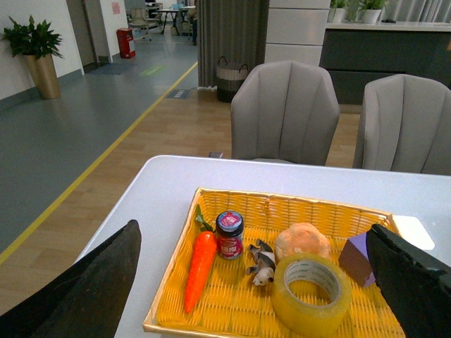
**Estimate, in the real 3D scene, the distance from the yellow basket at [234, 308] to the carrot at [206, 244]. Report lengths in cm.**
11.0 centimeters

**What would a ruler say the small jar is, lengthwise? Report lengths in cm.**
8.5 centimeters

**Would a 2 centimeters slot accommodate the small jar widthwise? Reply YES or NO.**
NO

**Along the viewing direction, how far away is the small jar? Report lengths in cm.**
46.3 centimeters

**What distance separates the purple block at [353, 260] from the small jar at [229, 221]? Report lengths in cm.**
21.3 centimeters

